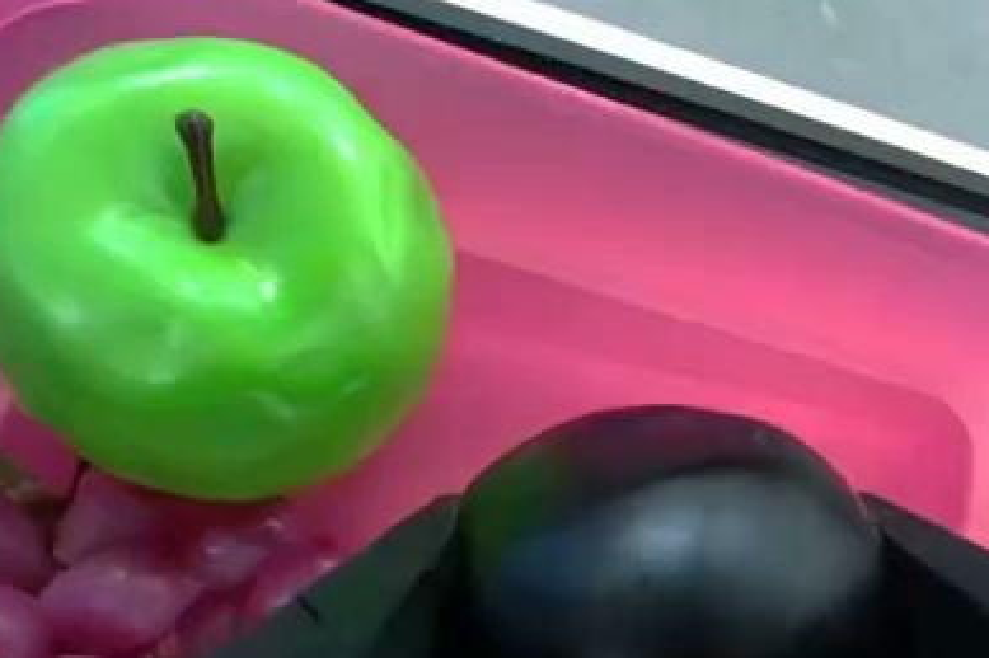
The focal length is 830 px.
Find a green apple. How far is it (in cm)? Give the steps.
Pixel: (207, 250)
Edges: (61, 433), (351, 95)
Span in the image = √((351 - 61)² + (433 - 95)²) = 445 px
Actual span ≈ 7.1 cm
Distance = focal length · actual span / span in the image = 830 · 7.1 / 445 = 13.2 cm
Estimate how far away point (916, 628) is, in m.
0.085
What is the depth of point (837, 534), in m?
0.083
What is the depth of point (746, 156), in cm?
15.8
